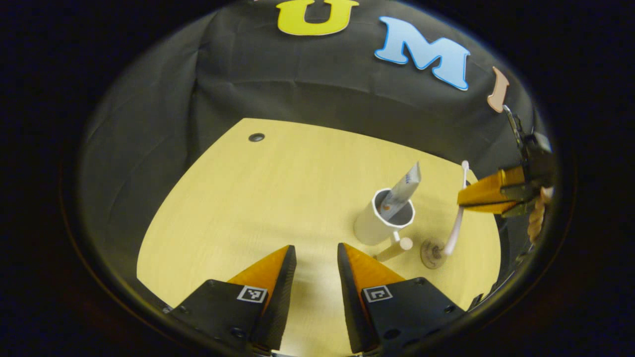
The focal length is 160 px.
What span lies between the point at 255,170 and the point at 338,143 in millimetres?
292

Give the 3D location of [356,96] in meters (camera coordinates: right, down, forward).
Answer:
(0.144, -0.345, 0.484)

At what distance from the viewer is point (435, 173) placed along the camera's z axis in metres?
0.488

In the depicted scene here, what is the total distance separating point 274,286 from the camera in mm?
74

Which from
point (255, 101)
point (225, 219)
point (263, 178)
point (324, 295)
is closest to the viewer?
point (324, 295)

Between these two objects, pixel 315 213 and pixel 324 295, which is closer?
pixel 324 295

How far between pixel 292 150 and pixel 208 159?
270mm

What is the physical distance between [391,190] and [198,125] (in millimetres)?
957

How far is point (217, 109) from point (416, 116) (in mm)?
895

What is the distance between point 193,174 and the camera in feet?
1.141

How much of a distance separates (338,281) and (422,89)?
69.9 centimetres

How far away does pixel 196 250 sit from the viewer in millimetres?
216

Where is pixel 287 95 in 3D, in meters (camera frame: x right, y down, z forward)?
(-0.117, -0.373, 0.526)

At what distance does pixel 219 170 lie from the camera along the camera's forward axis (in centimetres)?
37.2

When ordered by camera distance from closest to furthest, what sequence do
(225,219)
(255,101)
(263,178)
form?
1. (225,219)
2. (263,178)
3. (255,101)

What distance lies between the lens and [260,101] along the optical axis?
0.554 metres

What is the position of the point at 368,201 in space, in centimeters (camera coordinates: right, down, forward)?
(12.6, 6.0, 36.7)

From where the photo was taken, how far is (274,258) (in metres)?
0.114

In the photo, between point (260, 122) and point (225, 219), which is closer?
point (225, 219)

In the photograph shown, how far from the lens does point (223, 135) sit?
1.617 feet

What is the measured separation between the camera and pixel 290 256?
121 mm

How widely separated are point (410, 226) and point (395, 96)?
1.630ft

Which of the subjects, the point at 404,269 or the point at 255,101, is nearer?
the point at 404,269
